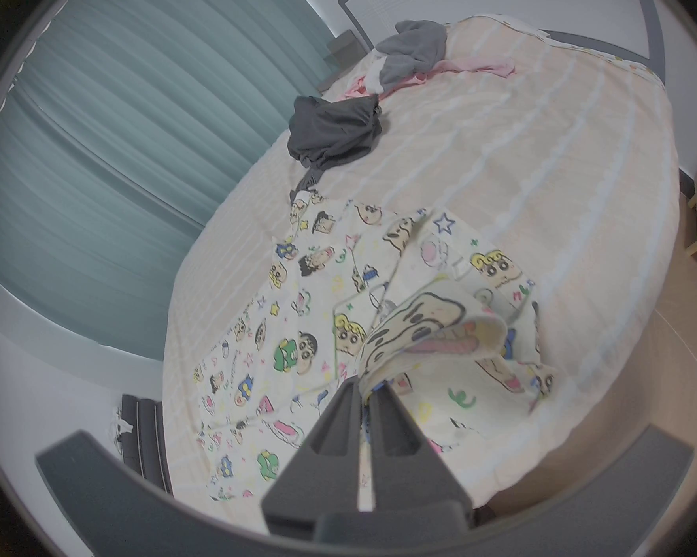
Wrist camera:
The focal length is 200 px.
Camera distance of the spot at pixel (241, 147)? I'd say 114.1 cm.
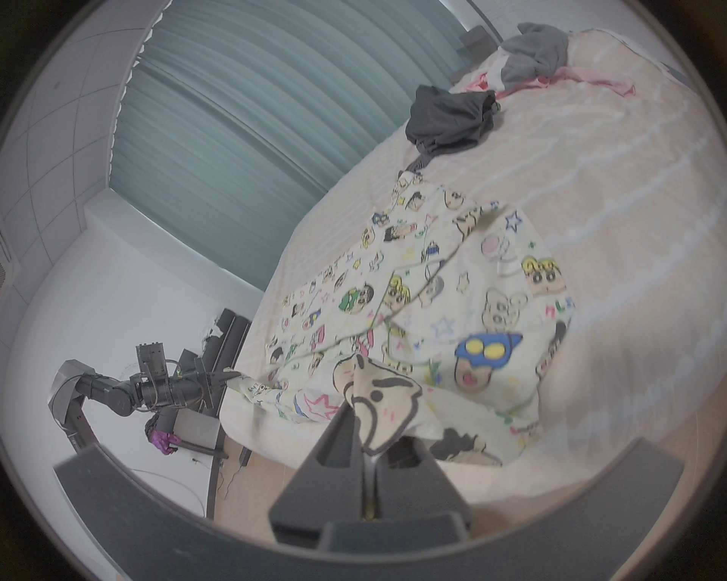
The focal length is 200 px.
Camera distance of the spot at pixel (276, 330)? I'd say 56.5 cm.
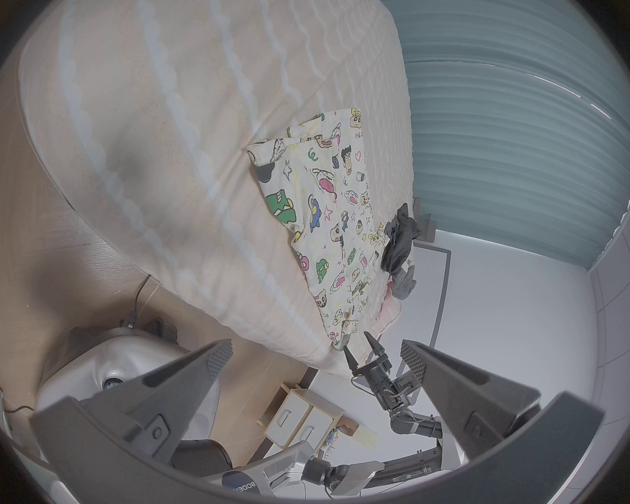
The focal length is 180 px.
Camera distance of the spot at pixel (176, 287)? I'd say 17.6 cm.
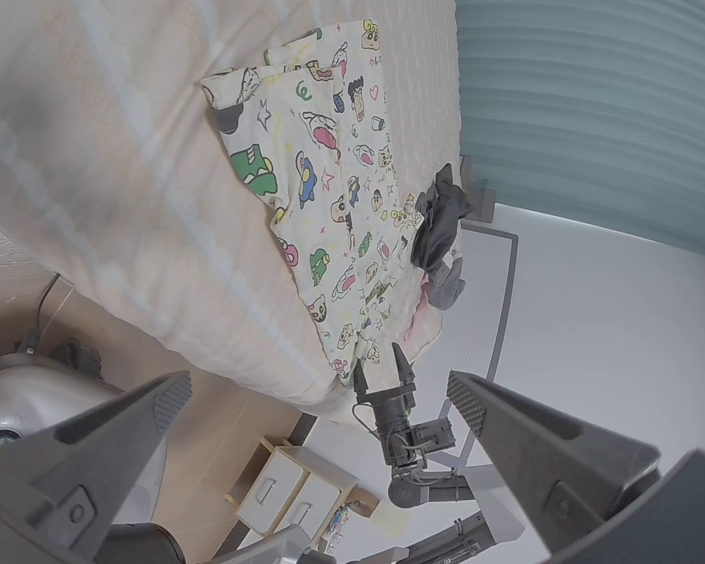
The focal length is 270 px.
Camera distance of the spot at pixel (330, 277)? I'd say 37.3 cm.
